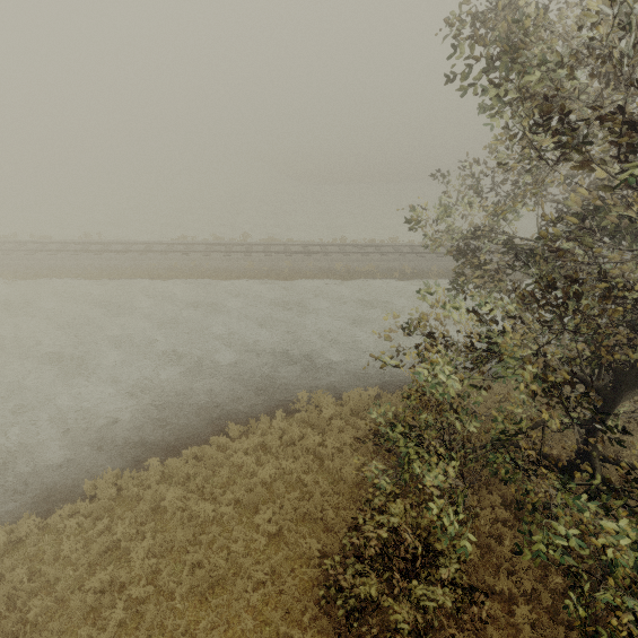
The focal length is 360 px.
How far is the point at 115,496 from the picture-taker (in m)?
10.4

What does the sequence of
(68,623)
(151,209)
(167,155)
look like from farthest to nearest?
1. (167,155)
2. (151,209)
3. (68,623)

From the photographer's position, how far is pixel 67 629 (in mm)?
7858

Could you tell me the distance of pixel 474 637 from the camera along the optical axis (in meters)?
8.18

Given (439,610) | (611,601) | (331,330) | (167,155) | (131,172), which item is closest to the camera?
(611,601)

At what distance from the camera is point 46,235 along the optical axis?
86.4ft

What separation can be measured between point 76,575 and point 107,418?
547 cm

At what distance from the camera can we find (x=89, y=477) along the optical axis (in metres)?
11.0

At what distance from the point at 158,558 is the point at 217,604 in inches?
75.9

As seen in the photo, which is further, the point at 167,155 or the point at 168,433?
the point at 167,155

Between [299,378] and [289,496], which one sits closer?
[289,496]

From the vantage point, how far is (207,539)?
9.49 meters

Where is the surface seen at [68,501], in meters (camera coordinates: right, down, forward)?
(-7.18, 5.21, 10.23)

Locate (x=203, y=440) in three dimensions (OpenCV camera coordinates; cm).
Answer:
(-396, 415, 1235)

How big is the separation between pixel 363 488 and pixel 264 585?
3.79m

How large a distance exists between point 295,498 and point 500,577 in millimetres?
5489

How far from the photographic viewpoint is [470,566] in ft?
30.5

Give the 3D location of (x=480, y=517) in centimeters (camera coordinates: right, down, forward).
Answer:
(448, 551, 1039)

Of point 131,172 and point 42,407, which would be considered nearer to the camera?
point 42,407
